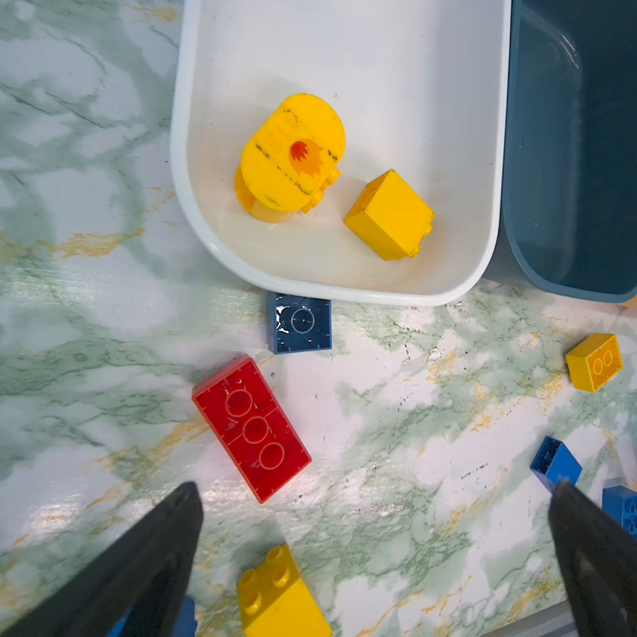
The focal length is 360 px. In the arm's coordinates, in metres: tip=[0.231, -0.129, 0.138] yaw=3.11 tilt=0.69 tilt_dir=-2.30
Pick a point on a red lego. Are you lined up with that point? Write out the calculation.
Red lego: pixel (236, 401)
Spot straight below the gripper: (273, 408)
Error right in the picture ~ -0.017 m
Error up in the picture ~ 0.004 m
Picture right, in the arm's axes = (cos(yaw), sin(yaw)) = (cos(3.11), sin(3.11)) = (-1.000, 0.032)
Picture up, in the arm's axes = (-sin(yaw), cos(yaw)) = (-0.032, -1.000)
Move = error right * picture right + error up * picture up = -0.017 * (-1.000, 0.032) + 0.004 * (-0.032, -1.000) = (0.017, -0.005) m
New position = tip + move = (0.231, -0.129) + (0.017, -0.005) = (0.248, -0.134) m
Distance to move = sqrt(0.017**2 + (-0.005)**2) = 0.018 m
Lined up (within 0.02 m)? 0.018 < 0.02, so yes
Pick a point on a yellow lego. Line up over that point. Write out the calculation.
Yellow lego: pixel (282, 611)
Spot straight below the gripper: (273, 408)
Error right in the picture ~ 0.004 m
Error up in the picture ~ -0.093 m
Picture right, in the arm's axes = (cos(yaw), sin(yaw)) = (cos(3.11), sin(3.11)) = (-1.000, 0.032)
Picture up, in the arm's axes = (-sin(yaw), cos(yaw)) = (-0.032, -1.000)
Move = error right * picture right + error up * picture up = 0.004 * (-1.000, 0.032) + (-0.093) * (-0.032, -1.000) = (-0.001, 0.093) m
New position = tip + move = (0.231, -0.129) + (-0.001, 0.093) = (0.230, -0.036) m
Distance to move = sqrt((-0.001)**2 + 0.093**2) = 0.093 m
Already lined up (within 0.02 m)? 0.093 >= 0.02, so no
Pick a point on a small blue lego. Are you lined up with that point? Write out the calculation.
Small blue lego: pixel (554, 465)
Spot straight below the gripper: (273, 408)
Error right in the picture ~ 0.232 m
Error up in the picture ~ -0.073 m
Picture right, in the arm's axes = (cos(yaw), sin(yaw)) = (cos(3.11), sin(3.11)) = (-1.000, 0.032)
Picture up, in the arm's axes = (-sin(yaw), cos(yaw)) = (-0.032, -1.000)
Move = error right * picture right + error up * picture up = 0.232 * (-1.000, 0.032) + (-0.073) * (-0.032, -1.000) = (-0.230, 0.080) m
New position = tip + move = (0.231, -0.129) + (-0.230, 0.080) = (0.001, -0.049) m
Distance to move = sqrt((-0.230)**2 + 0.080**2) = 0.244 m
Lined up (within 0.02 m)? 0.244 >= 0.02, so no
